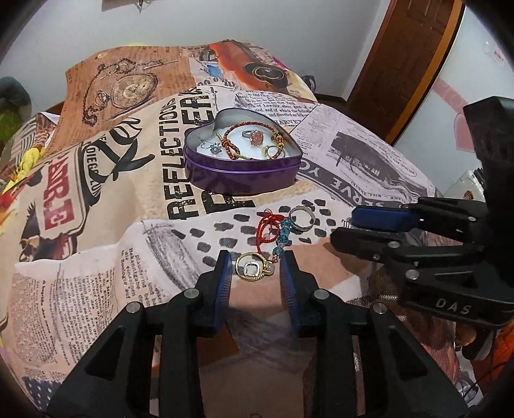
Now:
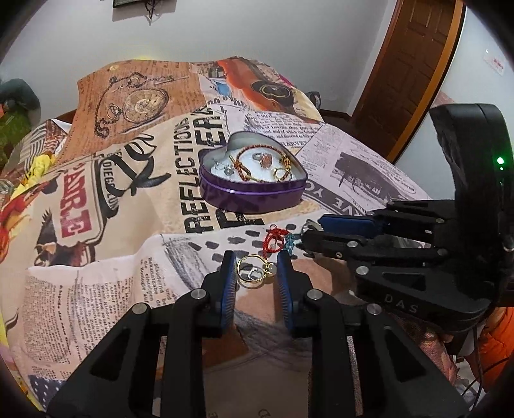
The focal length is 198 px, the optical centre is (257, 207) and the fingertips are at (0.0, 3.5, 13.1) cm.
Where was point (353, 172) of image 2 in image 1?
[351, 152]
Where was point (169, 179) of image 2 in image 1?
[152, 160]
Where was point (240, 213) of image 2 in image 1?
[228, 194]
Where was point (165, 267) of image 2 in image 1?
[147, 258]
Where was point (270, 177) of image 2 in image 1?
[261, 155]
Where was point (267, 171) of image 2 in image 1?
[258, 149]
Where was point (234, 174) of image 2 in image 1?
[222, 152]
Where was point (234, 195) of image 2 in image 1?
[222, 175]
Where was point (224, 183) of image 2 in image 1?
[210, 162]
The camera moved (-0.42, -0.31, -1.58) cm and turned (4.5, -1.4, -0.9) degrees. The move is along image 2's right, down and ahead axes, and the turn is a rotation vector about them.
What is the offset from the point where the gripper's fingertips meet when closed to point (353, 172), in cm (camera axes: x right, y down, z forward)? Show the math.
Match in image 1: (351, 152)
Lens distortion: too large to triangulate
Depth ≈ 25.1 cm
Right of the camera ≈ 13.4 cm
Down from the camera ≈ -4.8 cm
Offset = (right, down, depth) - fingertips = (13.4, -4.8, 25.1) - (0.0, 3.5, 13.1) = (13.4, -8.3, 12.0) cm
Between the fingers? no
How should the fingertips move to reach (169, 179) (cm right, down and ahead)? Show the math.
Match in image 1: (152, 160)
Lens distortion: too large to triangulate
Depth ≈ 18.2 cm
Right of the camera ≈ -8.8 cm
Down from the camera ≈ -2.8 cm
Offset = (right, down, depth) - fingertips = (-8.8, -2.8, 18.2) - (0.0, 3.5, 13.1) = (-8.8, -6.3, 5.1) cm
Between the fingers? no
